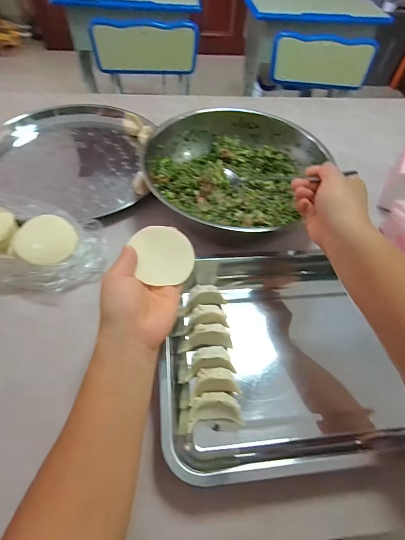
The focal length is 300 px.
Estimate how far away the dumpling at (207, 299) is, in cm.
42.0
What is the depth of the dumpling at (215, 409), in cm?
33.4
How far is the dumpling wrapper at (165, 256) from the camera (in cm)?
34.5
